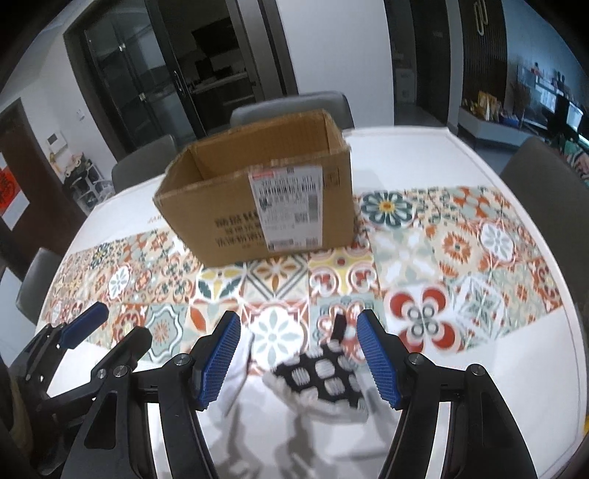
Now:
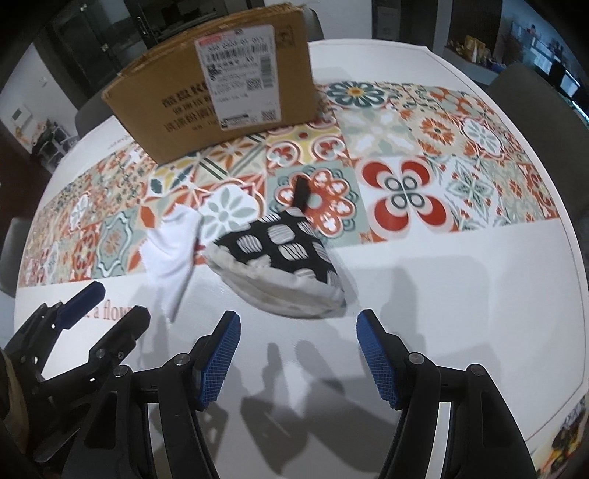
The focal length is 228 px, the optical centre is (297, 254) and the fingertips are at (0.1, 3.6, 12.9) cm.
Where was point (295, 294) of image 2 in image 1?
[334, 416]
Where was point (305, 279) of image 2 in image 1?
[342, 407]
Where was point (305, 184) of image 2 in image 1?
[343, 319]
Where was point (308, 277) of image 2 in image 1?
[344, 405]
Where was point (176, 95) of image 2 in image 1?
[228, 219]
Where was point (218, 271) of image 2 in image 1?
[272, 388]
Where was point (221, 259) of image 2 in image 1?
[280, 389]
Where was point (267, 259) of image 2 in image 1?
[315, 391]
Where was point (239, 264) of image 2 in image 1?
[294, 394]
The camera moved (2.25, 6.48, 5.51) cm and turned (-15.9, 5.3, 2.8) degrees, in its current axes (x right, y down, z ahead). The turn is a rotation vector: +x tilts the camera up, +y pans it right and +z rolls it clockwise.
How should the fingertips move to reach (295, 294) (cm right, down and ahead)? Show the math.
In image 1: (334, 416)
Lens distortion: too large to triangulate
Depth by eye ≈ 13.6 cm
Right of the camera = (x - centre x) * depth / focal length = (295 - 297) * 13.6 / 228 = -0.1 cm
Down from the camera = (y - centre y) * depth / focal length = (294 - 254) * 13.6 / 228 = 2.4 cm
Offset = (right, down, depth) - fingertips = (-0.1, 2.4, 13.6) - (0.1, 3.6, 12.9) = (-0.2, -1.2, 0.7) cm
Between the fingers? maybe
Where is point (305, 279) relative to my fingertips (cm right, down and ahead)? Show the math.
In image 1: (342, 407)
Lens distortion: too large to triangulate
Depth by eye ≈ 13.6 cm
Right of the camera = (x - centre x) * depth / focal length = (305 - 297) * 13.6 / 228 = 0.5 cm
Down from the camera = (y - centre y) * depth / focal length = (279 - 254) * 13.6 / 228 = 1.5 cm
Offset = (right, down, depth) - fingertips = (0.5, 1.5, 13.6) - (0.1, 3.6, 12.9) = (0.4, -2.1, 0.7) cm
Between the fingers? no
